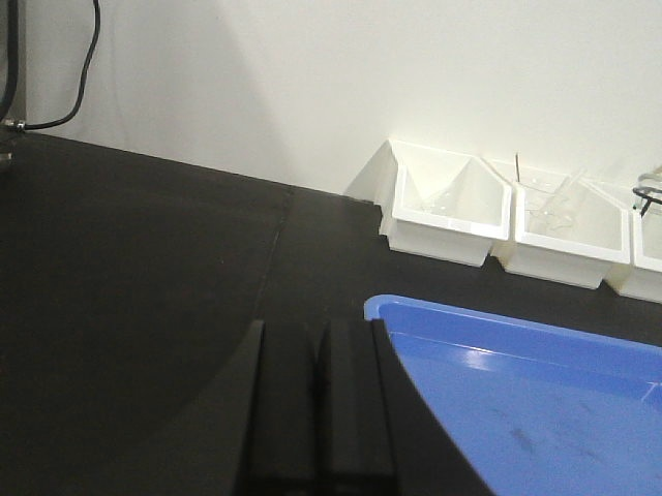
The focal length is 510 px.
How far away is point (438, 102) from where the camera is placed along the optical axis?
82.5 centimetres

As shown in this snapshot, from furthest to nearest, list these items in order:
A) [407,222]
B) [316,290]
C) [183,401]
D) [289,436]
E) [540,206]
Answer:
[540,206] → [407,222] → [316,290] → [183,401] → [289,436]

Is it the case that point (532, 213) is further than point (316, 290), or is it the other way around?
point (532, 213)

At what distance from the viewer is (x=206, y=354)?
415 mm

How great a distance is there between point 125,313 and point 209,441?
402mm

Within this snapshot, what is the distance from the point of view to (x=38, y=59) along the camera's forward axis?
0.802 metres

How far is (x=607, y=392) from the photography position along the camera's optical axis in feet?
1.543

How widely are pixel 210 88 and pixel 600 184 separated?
0.653 m

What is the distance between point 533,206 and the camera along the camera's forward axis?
0.833 meters

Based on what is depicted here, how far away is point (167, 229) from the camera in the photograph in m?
0.608

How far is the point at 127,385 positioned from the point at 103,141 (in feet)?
1.915

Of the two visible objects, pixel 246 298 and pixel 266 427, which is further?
pixel 246 298

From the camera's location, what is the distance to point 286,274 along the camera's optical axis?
0.566 meters

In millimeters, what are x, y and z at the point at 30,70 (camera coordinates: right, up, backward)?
(-451, 246, -810)

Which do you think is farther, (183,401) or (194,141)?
(194,141)

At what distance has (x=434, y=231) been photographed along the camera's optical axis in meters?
0.672

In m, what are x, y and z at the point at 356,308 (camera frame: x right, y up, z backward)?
(0.039, -0.084, -0.528)

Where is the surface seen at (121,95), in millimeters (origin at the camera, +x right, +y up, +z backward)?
(-312, 209, -817)

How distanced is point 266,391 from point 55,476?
0.267 meters

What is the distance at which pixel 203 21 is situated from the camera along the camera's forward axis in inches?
30.70

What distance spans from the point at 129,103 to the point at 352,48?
0.363m

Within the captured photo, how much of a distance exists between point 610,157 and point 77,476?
2.882 feet

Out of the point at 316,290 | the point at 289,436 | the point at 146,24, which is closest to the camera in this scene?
the point at 289,436
